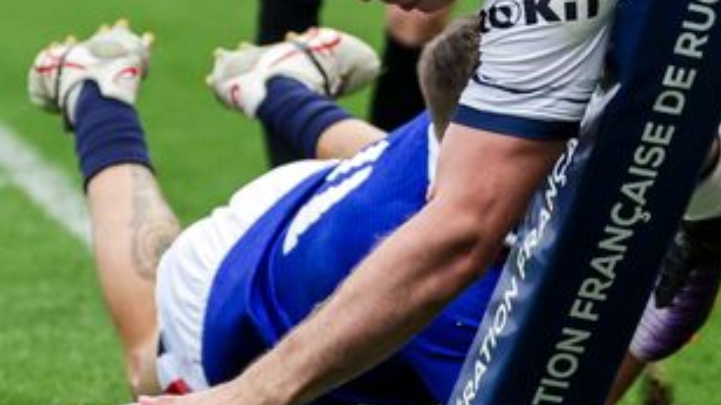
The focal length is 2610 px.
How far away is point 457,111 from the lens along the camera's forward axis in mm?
3950

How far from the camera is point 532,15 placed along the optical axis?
151 inches

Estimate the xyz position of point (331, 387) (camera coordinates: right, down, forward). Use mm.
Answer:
(-44, 282, 4011)

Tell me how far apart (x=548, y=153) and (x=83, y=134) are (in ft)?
6.39

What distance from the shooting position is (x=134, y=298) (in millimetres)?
5281

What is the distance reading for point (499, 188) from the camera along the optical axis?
3890 millimetres

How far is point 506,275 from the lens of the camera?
424 centimetres

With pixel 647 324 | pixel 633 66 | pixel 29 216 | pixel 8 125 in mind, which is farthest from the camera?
pixel 8 125

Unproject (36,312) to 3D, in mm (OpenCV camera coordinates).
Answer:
(-757, 256, 6156)

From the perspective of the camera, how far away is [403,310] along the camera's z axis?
3.92 metres

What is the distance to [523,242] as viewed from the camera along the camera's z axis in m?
4.18

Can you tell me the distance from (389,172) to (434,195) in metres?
0.82

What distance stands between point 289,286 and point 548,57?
3.67 feet

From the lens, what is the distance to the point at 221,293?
4899mm

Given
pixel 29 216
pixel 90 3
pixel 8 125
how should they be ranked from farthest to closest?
pixel 90 3, pixel 8 125, pixel 29 216

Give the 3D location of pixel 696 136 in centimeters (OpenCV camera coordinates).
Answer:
(52, -10, 403)

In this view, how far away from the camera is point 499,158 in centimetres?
388

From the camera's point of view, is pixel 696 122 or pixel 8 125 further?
pixel 8 125

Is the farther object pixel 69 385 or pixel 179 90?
pixel 179 90

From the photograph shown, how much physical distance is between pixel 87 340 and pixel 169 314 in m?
0.91

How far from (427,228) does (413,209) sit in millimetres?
775

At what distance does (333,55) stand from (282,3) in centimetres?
87

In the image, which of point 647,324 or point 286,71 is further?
point 286,71
